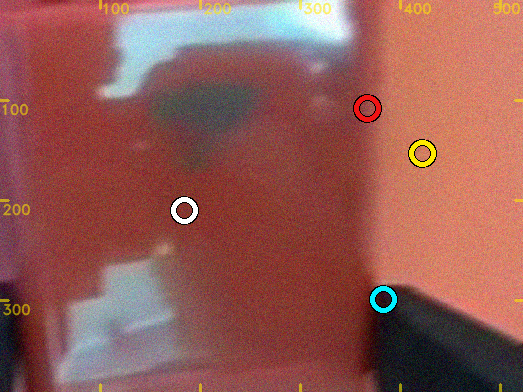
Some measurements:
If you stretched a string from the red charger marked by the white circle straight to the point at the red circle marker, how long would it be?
around 2.4 cm
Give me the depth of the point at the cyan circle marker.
around 10.7 cm
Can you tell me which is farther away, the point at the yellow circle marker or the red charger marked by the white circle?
the point at the yellow circle marker
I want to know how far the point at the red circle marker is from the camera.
around 10.1 cm
